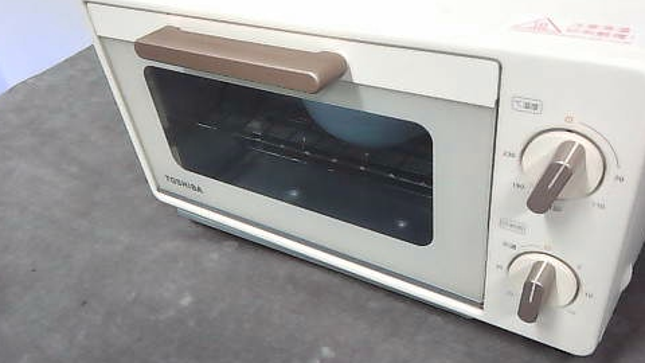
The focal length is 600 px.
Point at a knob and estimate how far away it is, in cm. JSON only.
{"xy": [546, 280], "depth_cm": 31.1}
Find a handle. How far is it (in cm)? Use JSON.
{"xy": [307, 71], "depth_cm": 30.1}
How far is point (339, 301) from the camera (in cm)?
44.0
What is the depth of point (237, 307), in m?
0.45
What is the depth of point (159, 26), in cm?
37.6
